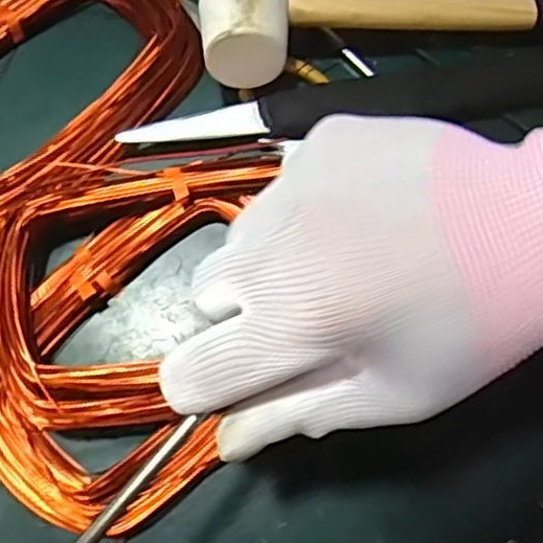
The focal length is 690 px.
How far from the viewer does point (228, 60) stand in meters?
0.327

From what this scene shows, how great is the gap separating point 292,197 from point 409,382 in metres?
0.067

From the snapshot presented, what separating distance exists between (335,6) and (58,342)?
0.718 feet

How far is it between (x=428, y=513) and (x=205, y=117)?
0.223 meters

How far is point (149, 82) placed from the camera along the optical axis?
14.15 inches

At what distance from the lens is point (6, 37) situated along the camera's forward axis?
14.59 inches

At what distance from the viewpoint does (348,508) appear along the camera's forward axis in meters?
0.326

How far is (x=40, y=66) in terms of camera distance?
0.378m

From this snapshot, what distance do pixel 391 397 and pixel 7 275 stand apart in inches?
7.78

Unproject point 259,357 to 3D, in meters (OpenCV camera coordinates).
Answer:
(-0.003, 0.024, 0.198)

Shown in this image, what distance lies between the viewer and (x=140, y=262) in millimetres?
343

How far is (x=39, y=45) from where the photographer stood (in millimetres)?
380

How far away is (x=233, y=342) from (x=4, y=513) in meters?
0.196

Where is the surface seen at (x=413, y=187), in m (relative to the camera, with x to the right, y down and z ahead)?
(0.043, -0.026, 0.208)

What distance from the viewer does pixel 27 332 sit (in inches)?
12.78

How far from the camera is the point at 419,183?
0.688ft

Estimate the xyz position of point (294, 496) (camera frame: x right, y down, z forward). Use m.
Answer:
(0.010, 0.102, 0.325)

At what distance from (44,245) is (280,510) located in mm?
176
